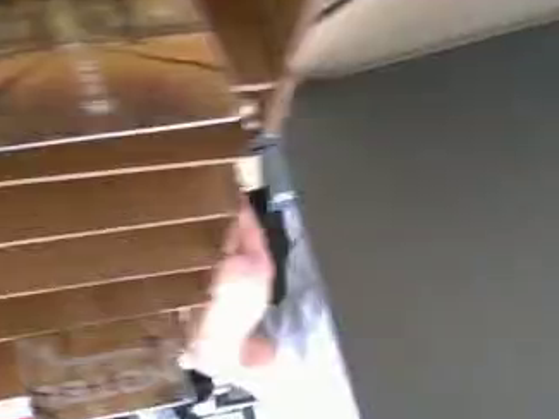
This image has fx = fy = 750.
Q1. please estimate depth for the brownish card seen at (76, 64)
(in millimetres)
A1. approx. 147 mm

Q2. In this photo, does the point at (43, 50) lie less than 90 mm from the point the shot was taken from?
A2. no

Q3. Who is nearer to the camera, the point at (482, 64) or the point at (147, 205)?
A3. the point at (147, 205)

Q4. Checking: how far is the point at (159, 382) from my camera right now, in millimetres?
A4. approx. 258 mm

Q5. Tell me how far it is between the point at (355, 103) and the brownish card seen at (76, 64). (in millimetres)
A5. approx. 278 mm

